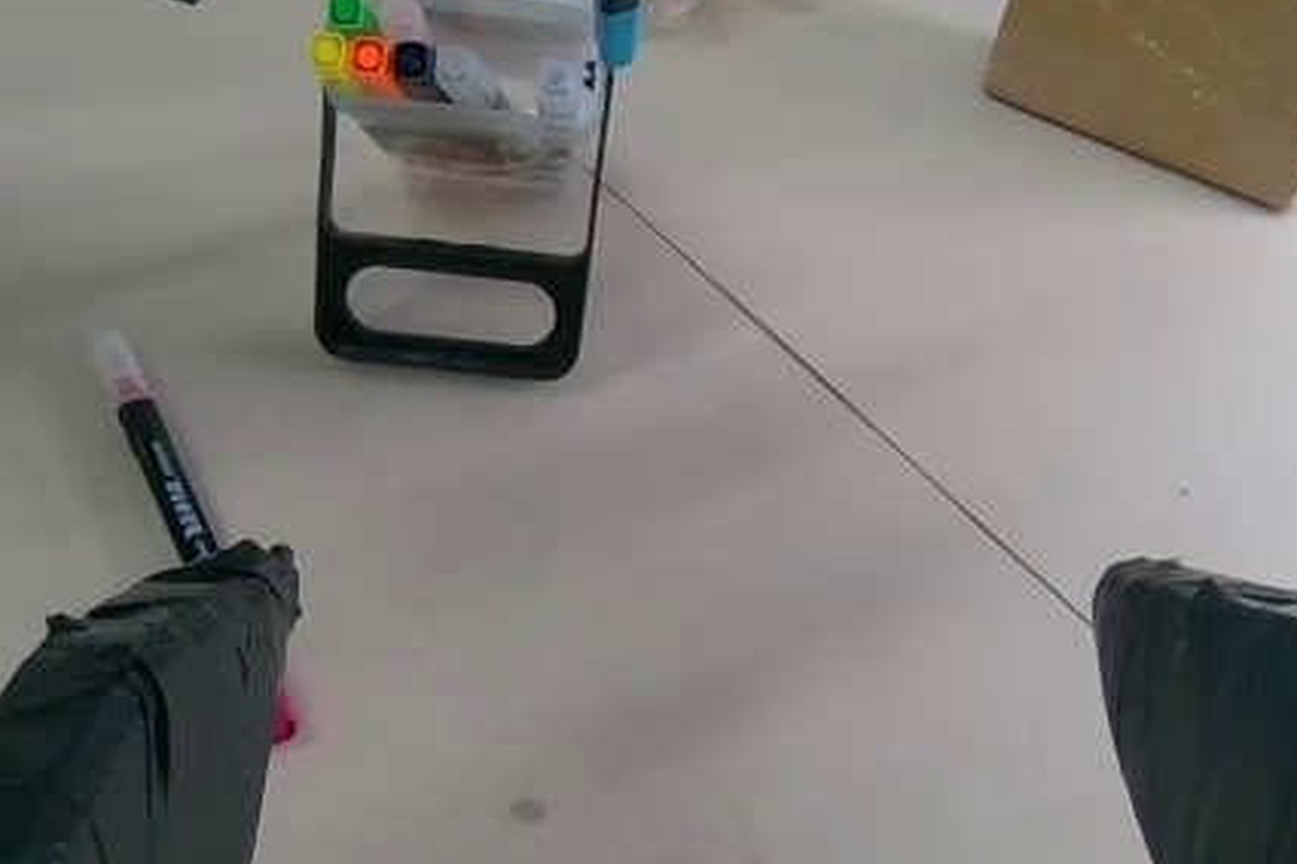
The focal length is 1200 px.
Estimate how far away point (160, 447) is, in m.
0.301
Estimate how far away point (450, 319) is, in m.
0.353
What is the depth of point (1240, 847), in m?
0.078
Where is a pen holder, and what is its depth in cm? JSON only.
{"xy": [517, 19], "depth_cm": 30.3}
